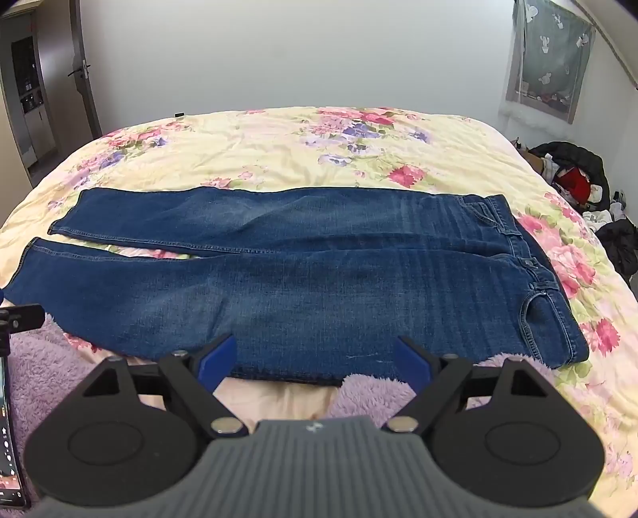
1. Is the distance from the camera to the spot at (193, 159) greater than the distance to the spot at (161, 114)? Yes or no?
no
2. Camera-to-spot at (536, 309) range? Measure in cm.
around 32.3 centimeters
3. Depth of the spot at (249, 180) from the viewer? Measure in cm.
around 64.9 centimeters
